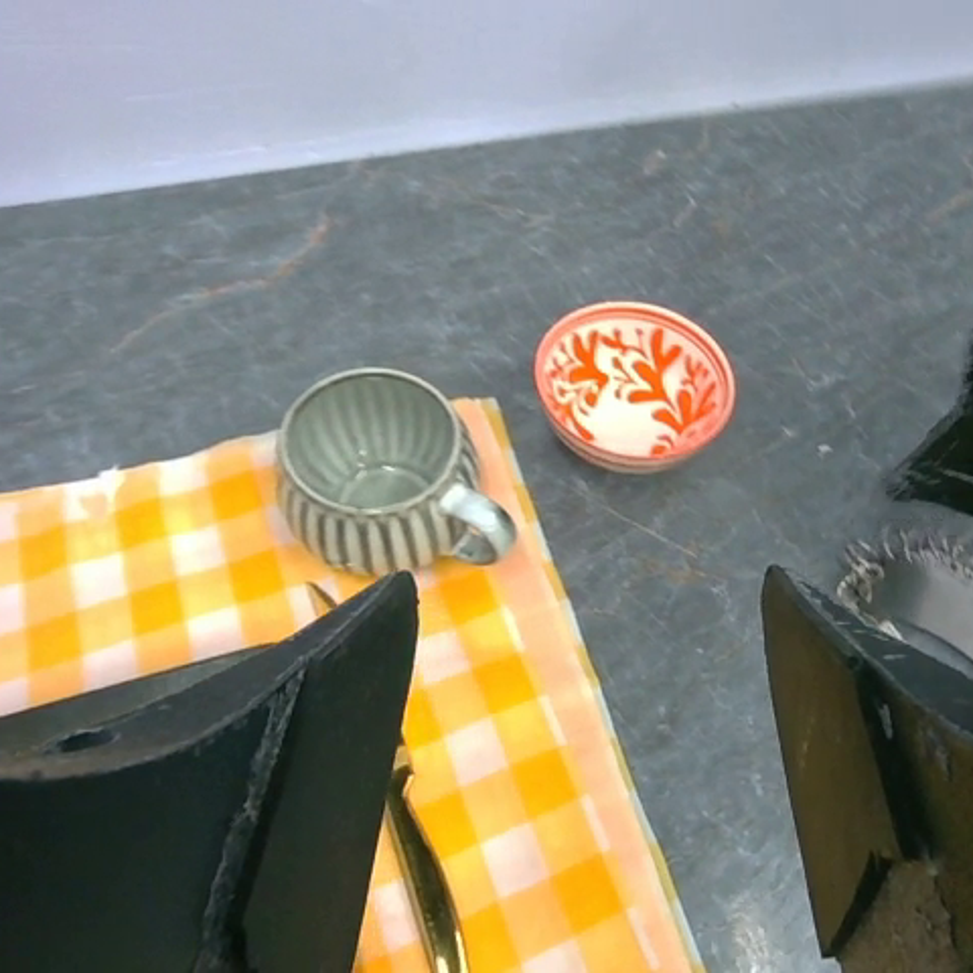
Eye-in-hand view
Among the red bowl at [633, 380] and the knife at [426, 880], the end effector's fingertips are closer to the knife.
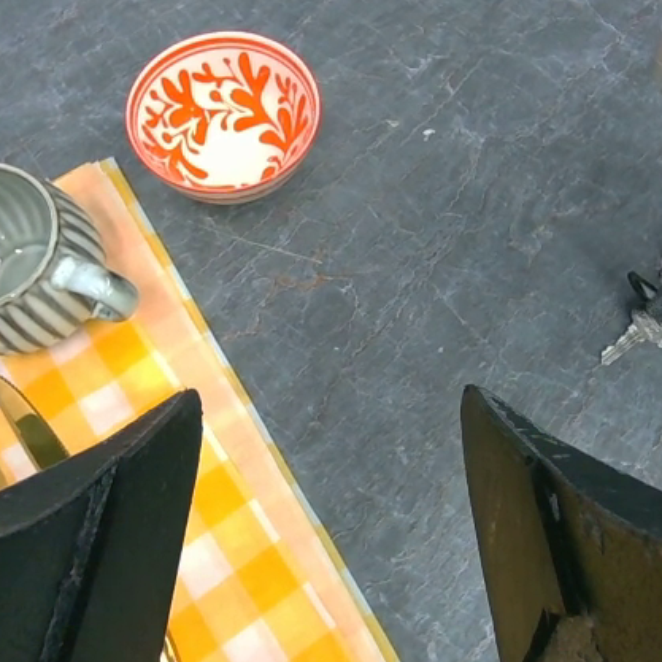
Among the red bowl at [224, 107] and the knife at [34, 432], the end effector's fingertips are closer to the knife.
